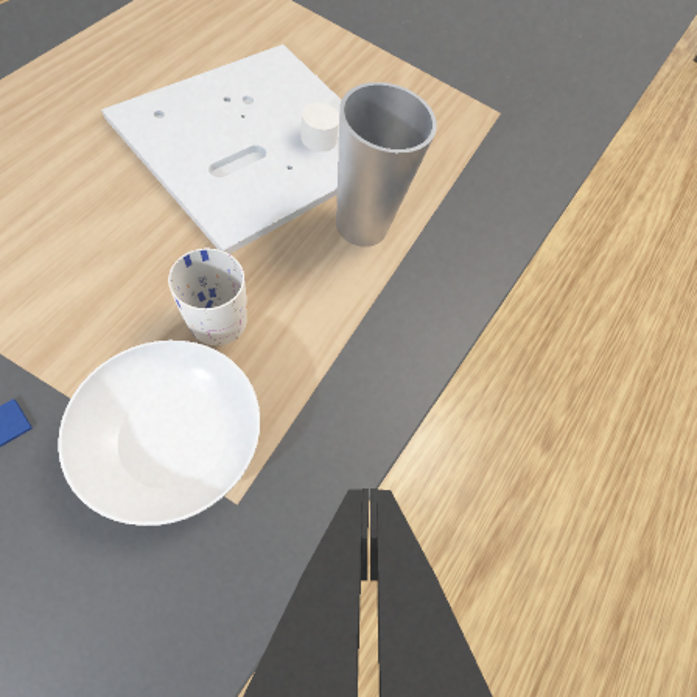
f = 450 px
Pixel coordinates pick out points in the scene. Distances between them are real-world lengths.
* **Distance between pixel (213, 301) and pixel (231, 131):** 17.8 centimeters
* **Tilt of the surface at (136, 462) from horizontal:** 0°
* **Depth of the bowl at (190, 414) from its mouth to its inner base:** 2.8 centimeters
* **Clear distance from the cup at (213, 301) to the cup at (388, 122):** 10.4 centimeters
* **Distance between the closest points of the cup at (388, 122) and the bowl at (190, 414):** 15.4 centimeters
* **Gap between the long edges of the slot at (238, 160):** 1.8 centimeters
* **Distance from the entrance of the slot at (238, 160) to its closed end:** 0.8 centimeters
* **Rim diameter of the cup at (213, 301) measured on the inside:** 4.5 centimeters
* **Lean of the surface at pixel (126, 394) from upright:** 57°
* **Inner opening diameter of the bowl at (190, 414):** 11.3 centimeters
